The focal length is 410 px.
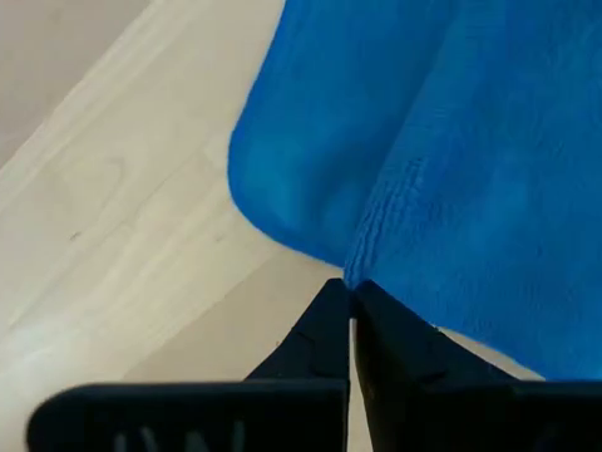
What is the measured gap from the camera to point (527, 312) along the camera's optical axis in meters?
0.130

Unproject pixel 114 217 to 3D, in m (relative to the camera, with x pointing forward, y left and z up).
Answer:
(0.154, 0.070, 0.003)

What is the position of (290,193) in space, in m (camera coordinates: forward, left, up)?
(0.140, 0.004, 0.011)

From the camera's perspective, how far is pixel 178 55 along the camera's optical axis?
138 millimetres

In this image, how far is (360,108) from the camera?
0.130 meters

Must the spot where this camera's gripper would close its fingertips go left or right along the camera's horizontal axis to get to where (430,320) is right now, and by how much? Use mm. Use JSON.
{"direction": "right", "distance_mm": 31}

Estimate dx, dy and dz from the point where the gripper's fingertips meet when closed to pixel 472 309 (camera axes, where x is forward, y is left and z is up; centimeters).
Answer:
(2.3, -4.4, -0.7)

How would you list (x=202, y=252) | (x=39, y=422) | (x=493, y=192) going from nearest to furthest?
(x=39, y=422) < (x=493, y=192) < (x=202, y=252)

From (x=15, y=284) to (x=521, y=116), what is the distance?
0.645 ft

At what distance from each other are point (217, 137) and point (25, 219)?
8.5 cm

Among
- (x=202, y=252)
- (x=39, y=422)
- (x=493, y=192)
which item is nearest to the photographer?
(x=39, y=422)

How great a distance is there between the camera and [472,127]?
0.402 ft

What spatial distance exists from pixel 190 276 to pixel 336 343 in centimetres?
9.8

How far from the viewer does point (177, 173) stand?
14.6cm

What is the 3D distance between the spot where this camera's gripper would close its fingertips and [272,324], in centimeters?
5.3

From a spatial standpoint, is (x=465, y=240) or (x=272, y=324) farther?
(x=272, y=324)

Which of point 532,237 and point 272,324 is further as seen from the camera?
point 272,324

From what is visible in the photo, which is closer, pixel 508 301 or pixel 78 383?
pixel 508 301

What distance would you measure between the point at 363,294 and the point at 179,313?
92mm

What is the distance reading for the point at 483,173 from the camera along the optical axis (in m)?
0.125

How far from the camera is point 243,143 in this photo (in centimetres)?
13.9

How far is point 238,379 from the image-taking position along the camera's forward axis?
16.4 cm

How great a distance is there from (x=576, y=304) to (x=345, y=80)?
103mm

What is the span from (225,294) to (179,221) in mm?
32

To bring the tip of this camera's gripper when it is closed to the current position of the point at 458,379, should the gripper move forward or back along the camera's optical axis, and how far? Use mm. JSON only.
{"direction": "back", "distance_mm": 52}

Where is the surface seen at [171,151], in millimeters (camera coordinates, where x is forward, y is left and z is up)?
(145, 46, 26)

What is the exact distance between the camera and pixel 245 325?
155 millimetres
